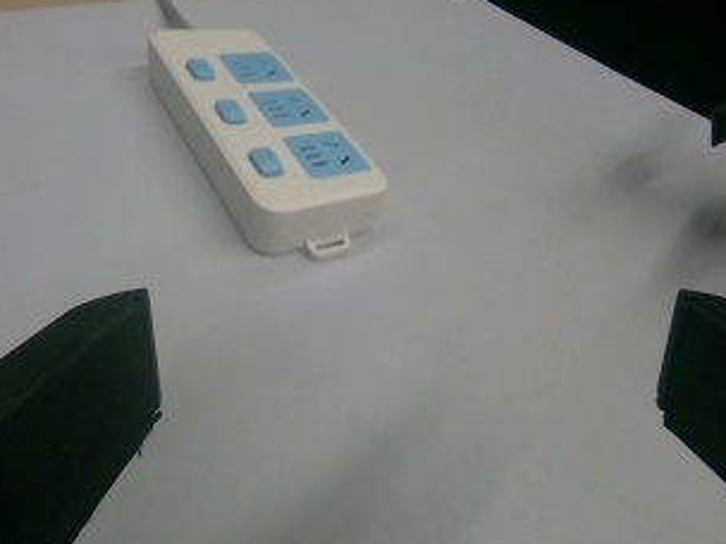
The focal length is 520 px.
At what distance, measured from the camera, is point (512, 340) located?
243mm

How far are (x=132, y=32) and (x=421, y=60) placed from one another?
220mm

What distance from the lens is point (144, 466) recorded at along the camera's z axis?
16.5 centimetres

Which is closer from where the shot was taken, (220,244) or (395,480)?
(395,480)

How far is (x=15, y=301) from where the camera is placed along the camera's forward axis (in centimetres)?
19.2

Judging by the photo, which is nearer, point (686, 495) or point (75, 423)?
point (75, 423)

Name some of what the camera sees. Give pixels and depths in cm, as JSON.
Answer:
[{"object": "strip", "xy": [266, 134], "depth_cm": 25.3}]

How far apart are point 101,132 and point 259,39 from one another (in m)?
0.113

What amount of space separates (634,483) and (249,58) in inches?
11.34

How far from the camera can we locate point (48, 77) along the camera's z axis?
290 mm

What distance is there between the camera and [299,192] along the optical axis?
23.1 centimetres

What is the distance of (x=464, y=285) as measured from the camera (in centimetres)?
26.0

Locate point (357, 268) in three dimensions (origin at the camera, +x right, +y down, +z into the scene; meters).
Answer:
(-0.003, -0.002, 0.249)

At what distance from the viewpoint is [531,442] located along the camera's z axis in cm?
20.8

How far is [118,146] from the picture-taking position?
0.264 m

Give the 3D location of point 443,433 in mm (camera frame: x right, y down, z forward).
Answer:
(31, 63, 201)

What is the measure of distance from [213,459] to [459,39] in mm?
439
